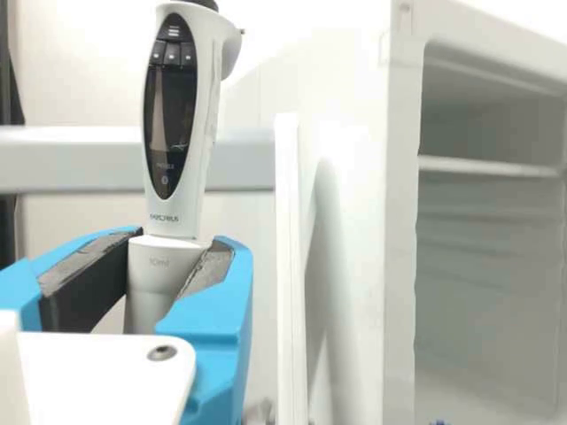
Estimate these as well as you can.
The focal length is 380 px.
> Please tell me the depth of pixel (260, 365) as seen from the camera. Measure in cm.
43
> Camera-wise, pixel (25, 45) or pixel (106, 135), which is closer?
pixel (106, 135)
> Please tell me the depth of pixel (91, 204) as seen from the camera. Measure in cm.
111
> Which is at less depth: pixel (402, 19) or pixel (80, 83)?
pixel (402, 19)
